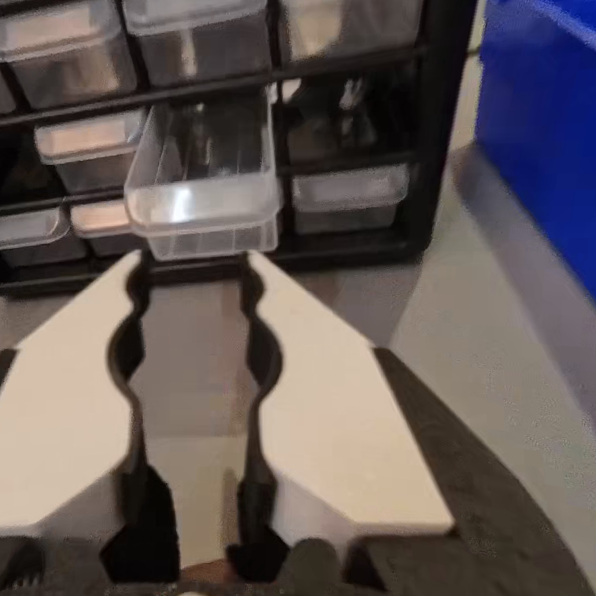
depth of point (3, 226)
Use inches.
roughly 9.2 inches
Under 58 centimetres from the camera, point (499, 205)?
yes
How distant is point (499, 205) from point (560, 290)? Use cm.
roughly 7.3 centimetres
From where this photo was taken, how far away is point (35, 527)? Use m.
roughly 0.056 metres
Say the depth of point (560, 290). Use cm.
roughly 26.4 centimetres
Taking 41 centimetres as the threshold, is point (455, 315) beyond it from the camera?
no
